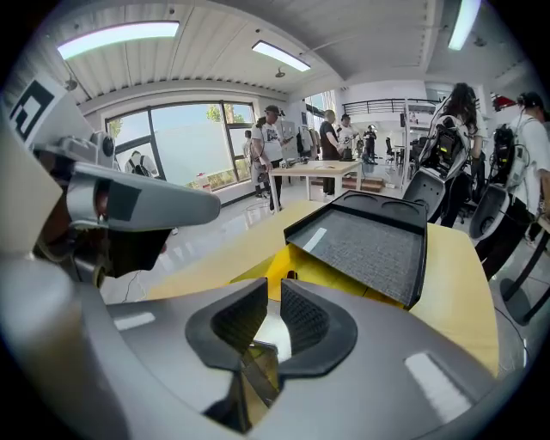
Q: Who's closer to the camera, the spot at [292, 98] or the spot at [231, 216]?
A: the spot at [231, 216]
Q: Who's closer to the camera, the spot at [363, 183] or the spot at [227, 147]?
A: the spot at [363, 183]
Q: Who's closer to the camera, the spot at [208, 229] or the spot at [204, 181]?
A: the spot at [208, 229]
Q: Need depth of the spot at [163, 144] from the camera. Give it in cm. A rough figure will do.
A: 378 cm
